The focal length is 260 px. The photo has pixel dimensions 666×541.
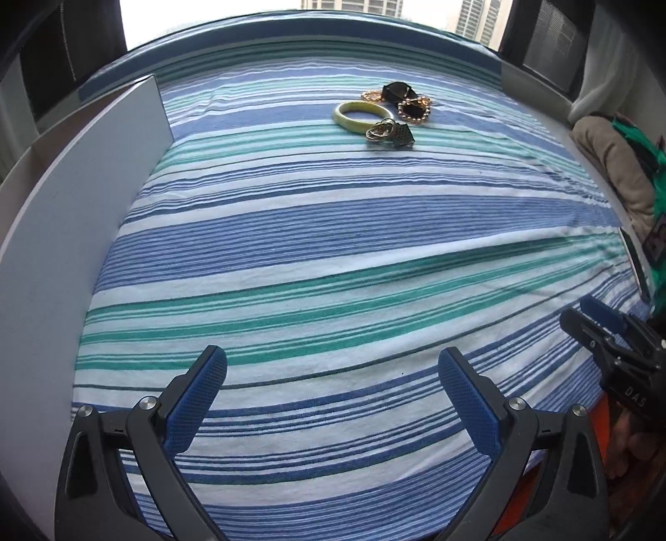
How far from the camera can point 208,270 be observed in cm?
15.8

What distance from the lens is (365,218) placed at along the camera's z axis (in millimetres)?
188

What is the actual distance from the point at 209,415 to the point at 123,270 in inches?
5.12

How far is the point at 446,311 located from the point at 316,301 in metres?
0.084

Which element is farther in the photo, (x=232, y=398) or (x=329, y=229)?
(x=329, y=229)

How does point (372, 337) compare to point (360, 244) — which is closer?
point (372, 337)

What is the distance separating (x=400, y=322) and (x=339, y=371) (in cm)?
4.7

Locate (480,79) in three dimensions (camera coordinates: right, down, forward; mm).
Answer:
(431, -560, 476)

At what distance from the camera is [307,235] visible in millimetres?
177

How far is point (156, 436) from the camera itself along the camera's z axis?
0.153 ft

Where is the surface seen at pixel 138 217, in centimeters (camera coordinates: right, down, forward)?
(-17.0, -5.2, 17.8)

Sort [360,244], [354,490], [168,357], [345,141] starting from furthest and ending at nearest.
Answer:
[345,141] → [360,244] → [168,357] → [354,490]

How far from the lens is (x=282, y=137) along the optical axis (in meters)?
0.238

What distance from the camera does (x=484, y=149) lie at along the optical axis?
0.268 m

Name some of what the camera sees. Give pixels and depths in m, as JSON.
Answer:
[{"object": "striped cloth", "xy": [333, 232], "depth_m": 0.179}]

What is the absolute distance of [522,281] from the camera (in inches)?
6.67

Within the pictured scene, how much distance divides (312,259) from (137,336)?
0.130m

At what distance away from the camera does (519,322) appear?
15.2 cm
